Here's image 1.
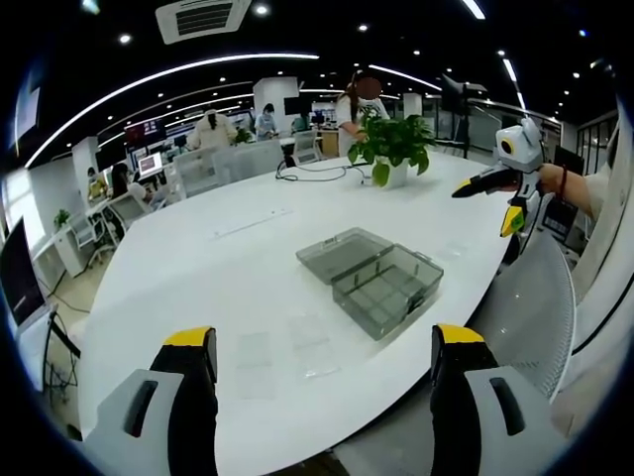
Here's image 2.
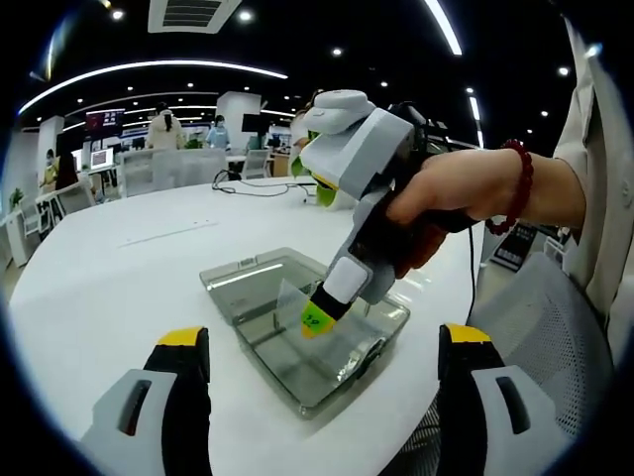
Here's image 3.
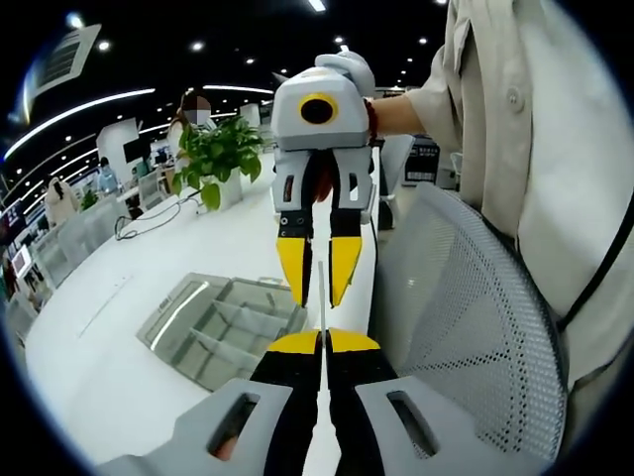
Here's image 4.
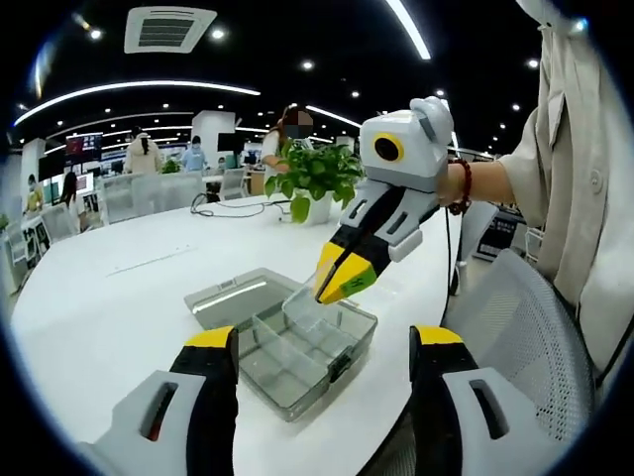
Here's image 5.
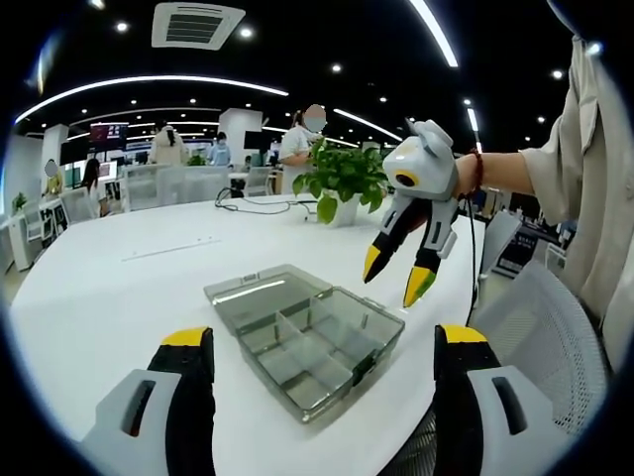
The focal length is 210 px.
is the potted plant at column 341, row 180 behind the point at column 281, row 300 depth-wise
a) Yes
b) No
a)

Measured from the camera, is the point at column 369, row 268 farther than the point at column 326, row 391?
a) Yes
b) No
a)

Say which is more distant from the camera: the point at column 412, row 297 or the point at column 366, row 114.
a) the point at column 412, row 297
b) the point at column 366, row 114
b)

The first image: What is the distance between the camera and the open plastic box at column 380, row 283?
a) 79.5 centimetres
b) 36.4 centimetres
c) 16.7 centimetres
b)

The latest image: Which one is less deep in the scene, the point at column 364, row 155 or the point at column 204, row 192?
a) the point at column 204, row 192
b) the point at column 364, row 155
b)

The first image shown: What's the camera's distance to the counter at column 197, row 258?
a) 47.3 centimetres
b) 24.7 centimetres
a)

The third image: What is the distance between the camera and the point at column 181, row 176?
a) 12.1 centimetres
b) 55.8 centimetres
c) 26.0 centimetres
b)

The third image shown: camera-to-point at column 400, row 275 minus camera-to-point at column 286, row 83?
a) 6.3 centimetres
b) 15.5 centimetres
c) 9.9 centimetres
b)

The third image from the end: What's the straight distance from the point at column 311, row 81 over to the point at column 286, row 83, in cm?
1.7 centimetres

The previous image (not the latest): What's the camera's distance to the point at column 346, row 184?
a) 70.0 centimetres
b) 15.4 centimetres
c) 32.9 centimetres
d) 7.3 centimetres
a)

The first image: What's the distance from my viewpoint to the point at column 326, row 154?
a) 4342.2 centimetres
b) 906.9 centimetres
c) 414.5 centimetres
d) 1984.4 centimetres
c)

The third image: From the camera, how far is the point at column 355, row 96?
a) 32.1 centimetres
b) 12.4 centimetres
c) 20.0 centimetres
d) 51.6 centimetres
b)

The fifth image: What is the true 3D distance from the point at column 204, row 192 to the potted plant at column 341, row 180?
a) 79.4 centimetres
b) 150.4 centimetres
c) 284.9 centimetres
a)

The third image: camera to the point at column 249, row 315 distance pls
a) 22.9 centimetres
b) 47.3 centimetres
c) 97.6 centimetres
a)

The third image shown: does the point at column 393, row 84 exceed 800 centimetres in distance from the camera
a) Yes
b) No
b)

